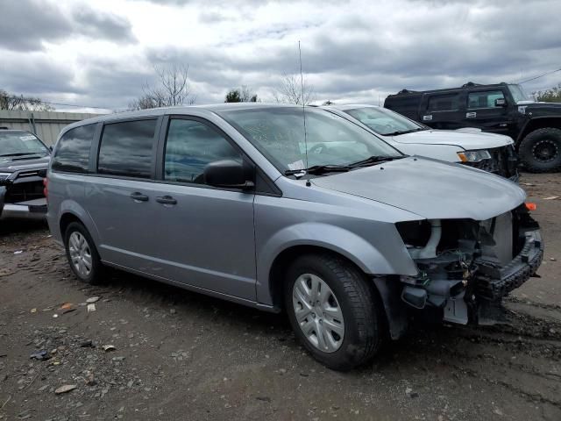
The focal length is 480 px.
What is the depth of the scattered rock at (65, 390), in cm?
308.2
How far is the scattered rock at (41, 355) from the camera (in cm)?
356.4
